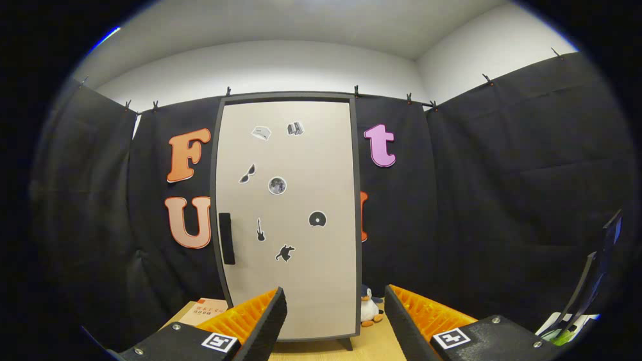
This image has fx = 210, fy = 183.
Prompt: Measure the straight-line distance from the spot at pixel 446,292 to the spot at pixel 412,148.
[A] 1069 millimeters
[B] 2248 millimeters
Response: A

Prompt: The spot at pixel 428,293 — depth?
[A] 1045 millimeters
[B] 546 millimeters
[C] 2000 millimeters
[D] 3829 millimeters
Response: A

Prompt: The spot at pixel 343,154 and the spot at pixel 412,148: which of them is farther from the lens?
[A] the spot at pixel 343,154
[B] the spot at pixel 412,148
Response: B

Prompt: Which one's further back, the spot at pixel 352,357 or the spot at pixel 286,89?
[A] the spot at pixel 352,357
[B] the spot at pixel 286,89
Response: B

